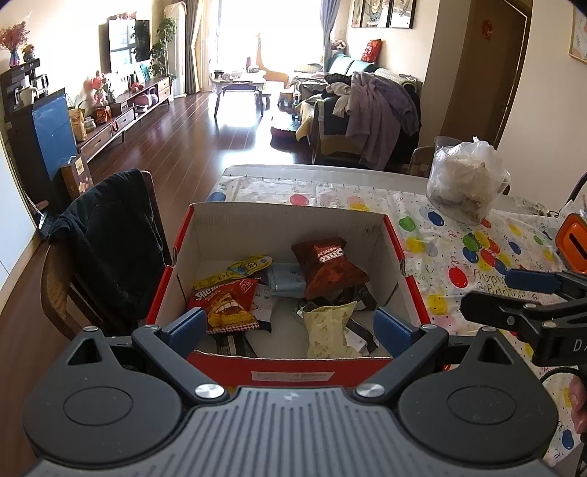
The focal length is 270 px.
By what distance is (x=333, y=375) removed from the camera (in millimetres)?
245

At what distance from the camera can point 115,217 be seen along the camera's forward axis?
51.9cm

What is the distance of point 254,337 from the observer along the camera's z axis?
0.33 m

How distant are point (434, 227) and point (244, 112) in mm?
3474

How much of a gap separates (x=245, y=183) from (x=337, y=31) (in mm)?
4548

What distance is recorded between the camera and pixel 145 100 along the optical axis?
2783 millimetres

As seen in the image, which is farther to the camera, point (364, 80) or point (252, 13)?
point (252, 13)

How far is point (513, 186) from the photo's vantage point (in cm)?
100.6

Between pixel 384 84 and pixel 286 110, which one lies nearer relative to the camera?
pixel 384 84

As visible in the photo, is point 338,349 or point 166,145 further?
point 166,145

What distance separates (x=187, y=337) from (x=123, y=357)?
0.03 meters

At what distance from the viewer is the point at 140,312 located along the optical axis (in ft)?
1.92

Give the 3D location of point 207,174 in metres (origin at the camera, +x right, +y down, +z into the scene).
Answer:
(-0.661, -0.572, 2.108)

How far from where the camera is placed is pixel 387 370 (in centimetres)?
6.4

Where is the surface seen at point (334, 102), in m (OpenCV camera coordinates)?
(0.323, -1.040, 1.792)

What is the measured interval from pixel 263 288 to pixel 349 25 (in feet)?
15.49

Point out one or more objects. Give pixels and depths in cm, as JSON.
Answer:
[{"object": "plastic bag", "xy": [466, 180], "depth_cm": 51.1}, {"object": "pale yellow bag", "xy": [328, 328], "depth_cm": 29.0}, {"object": "brown Oreo bag", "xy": [328, 266], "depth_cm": 34.0}, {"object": "yellow wrapper", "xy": [239, 270], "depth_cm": 39.3}, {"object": "black jacket", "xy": [110, 242], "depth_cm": 50.6}, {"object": "red cardboard box", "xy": [294, 370], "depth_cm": 23.3}]

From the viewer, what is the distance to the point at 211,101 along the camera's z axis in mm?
3737
